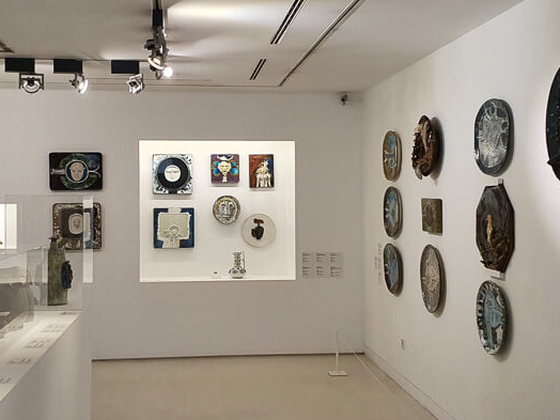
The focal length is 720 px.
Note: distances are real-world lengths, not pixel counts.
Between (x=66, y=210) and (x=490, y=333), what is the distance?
4365 mm

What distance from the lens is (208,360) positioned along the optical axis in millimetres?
7669

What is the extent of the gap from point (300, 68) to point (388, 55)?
34.8 inches

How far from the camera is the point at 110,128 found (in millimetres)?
7604

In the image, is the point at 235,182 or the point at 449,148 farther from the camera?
the point at 235,182

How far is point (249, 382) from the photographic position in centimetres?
683

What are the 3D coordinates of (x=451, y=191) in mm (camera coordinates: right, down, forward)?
(1266, -135, 5489)

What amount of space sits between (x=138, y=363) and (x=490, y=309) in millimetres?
4073

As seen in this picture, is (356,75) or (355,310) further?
(355,310)

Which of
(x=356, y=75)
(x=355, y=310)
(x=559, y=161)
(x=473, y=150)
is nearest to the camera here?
(x=559, y=161)

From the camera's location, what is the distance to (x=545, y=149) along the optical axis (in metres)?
4.06

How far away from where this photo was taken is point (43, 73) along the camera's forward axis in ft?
21.3

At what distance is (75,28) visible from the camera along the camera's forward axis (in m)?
4.74

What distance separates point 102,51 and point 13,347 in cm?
261

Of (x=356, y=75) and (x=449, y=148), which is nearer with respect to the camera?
(x=449, y=148)

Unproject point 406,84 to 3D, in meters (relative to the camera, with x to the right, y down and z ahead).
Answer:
(1.11, -1.11, 6.51)

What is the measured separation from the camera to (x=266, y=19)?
4.60 m

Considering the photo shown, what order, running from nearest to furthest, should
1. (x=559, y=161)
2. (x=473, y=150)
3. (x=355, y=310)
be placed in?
(x=559, y=161) → (x=473, y=150) → (x=355, y=310)

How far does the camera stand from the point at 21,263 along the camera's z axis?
4212 mm

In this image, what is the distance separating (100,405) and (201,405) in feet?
2.82

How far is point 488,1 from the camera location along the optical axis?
4289 millimetres

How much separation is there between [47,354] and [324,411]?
2.80 metres

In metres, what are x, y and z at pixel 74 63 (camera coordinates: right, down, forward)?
(-1.70, -1.21, 5.85)
